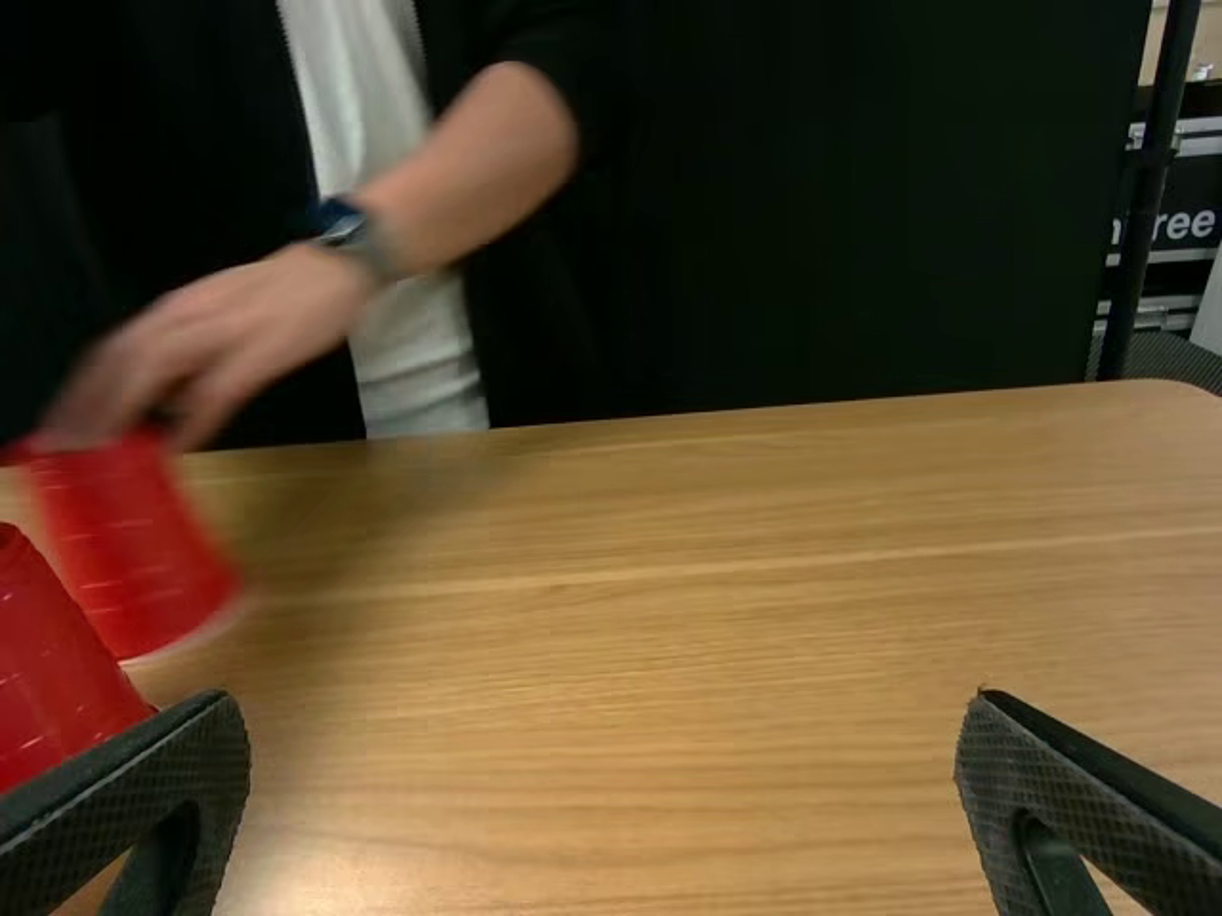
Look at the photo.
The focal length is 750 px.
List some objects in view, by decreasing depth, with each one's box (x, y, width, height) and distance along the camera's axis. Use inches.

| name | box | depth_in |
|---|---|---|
| black office chair | [626, 0, 525, 410] | 30.7 |
| wristwatch | [307, 197, 98, 89] | 17.7 |

